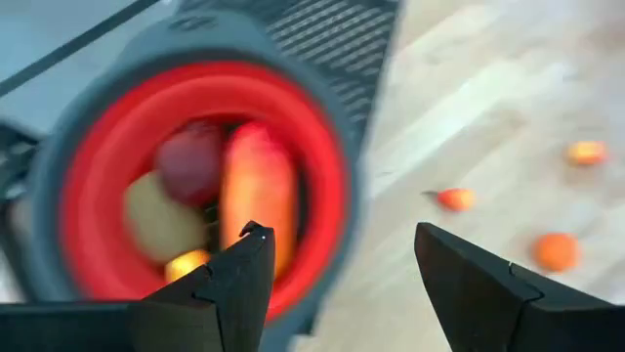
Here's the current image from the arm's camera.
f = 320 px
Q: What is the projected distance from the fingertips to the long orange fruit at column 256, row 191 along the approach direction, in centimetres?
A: I'd say 9.7cm.
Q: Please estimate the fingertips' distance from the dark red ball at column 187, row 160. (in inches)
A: I'd put it at 5.0in.
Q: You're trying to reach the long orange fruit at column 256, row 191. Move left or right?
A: My answer: left.
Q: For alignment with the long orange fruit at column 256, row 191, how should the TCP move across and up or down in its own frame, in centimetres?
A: Shift 4.9cm to the left and 2.3cm down.
